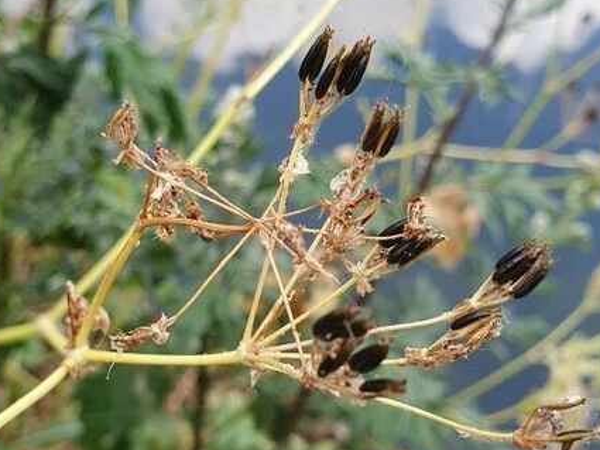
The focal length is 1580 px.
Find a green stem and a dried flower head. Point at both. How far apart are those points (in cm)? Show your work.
Green stem: pixel (164, 359), depth ~ 19.6 cm
Dried flower head: pixel (552, 430), depth ~ 19.9 cm
Difference across the image ~ 5.0 cm
Depth difference = 19.9 - 19.6 = 0.3 cm
Total distance = sqrt(difference across the image**2 + depth difference**2) = sqrt(5.0**2 + 0.3**2) = 5.0 cm
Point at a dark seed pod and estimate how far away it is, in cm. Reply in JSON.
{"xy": [315, 57], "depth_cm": 20.3}
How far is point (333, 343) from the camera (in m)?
0.190
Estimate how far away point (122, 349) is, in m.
0.203
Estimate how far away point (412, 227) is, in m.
0.198
